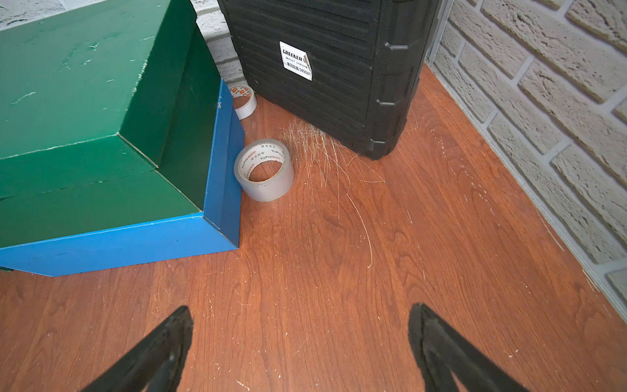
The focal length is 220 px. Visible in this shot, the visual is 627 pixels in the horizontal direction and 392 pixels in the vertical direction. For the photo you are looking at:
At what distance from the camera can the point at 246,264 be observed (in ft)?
1.105

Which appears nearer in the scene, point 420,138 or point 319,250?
point 319,250

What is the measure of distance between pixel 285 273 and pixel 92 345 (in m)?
0.288

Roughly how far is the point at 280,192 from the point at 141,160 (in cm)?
22.5

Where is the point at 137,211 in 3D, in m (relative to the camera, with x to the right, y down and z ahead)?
(-0.176, 0.018, 0.232)

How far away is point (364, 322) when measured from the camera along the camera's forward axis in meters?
0.280

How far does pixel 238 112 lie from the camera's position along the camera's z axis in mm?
482

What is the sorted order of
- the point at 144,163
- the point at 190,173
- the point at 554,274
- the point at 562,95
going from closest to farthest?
1. the point at 144,163
2. the point at 190,173
3. the point at 554,274
4. the point at 562,95

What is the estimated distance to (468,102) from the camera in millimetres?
492

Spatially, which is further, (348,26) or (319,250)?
(319,250)

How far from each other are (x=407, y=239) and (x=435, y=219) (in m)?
0.055

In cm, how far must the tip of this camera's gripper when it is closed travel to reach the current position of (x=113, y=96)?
20.7

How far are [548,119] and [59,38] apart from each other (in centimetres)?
66.0

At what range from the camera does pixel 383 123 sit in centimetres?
30.9

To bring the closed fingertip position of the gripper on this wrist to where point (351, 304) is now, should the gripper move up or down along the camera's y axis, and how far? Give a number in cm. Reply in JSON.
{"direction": "down", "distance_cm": 8.7}

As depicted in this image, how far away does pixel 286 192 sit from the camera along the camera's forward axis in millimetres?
386

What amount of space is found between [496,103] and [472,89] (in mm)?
71

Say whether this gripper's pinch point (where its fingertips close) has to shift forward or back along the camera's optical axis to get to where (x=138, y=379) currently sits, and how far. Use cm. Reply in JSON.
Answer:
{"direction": "back", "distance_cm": 2.9}

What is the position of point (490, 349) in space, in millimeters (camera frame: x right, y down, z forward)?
(216, 168, 254)

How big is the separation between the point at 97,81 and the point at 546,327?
0.522 metres

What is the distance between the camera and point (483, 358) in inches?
2.55

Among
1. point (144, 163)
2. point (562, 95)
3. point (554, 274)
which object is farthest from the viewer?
point (562, 95)

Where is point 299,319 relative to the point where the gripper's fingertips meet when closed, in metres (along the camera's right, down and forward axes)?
(-0.007, 0.105, 0.196)

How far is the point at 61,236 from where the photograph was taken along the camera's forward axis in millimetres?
263

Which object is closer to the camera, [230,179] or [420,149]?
[230,179]

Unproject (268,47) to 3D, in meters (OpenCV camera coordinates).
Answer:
(-0.061, -0.231, 0.375)

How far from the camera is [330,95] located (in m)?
0.341
